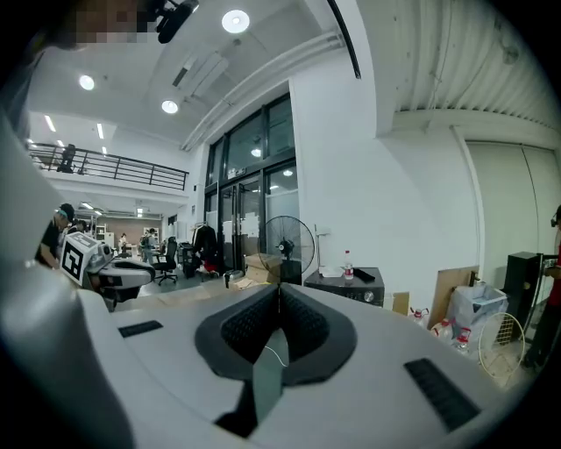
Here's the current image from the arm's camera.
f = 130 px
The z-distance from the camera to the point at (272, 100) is 2.72 m.
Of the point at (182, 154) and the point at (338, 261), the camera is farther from the point at (182, 154).
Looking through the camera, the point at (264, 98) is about 2.65 m away.
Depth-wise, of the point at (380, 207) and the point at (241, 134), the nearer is the point at (380, 207).
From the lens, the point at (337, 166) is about 1.58 m away.
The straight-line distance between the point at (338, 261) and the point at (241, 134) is 4.07 m.
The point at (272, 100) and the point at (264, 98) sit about 0.21 m from each other.
